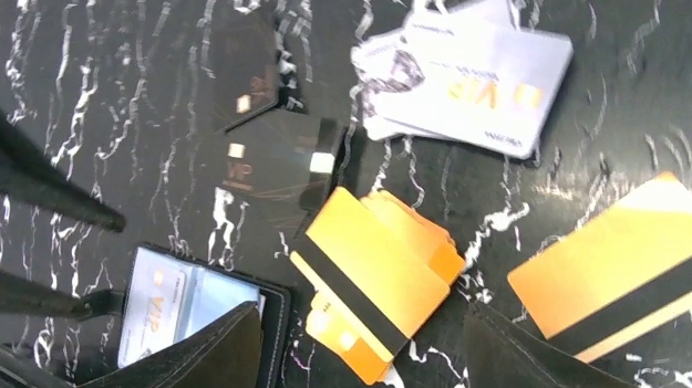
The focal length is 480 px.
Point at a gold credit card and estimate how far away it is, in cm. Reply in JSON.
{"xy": [648, 261], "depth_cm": 21.2}
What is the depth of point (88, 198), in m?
0.17
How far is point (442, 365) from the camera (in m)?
0.26
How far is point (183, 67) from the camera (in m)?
0.36
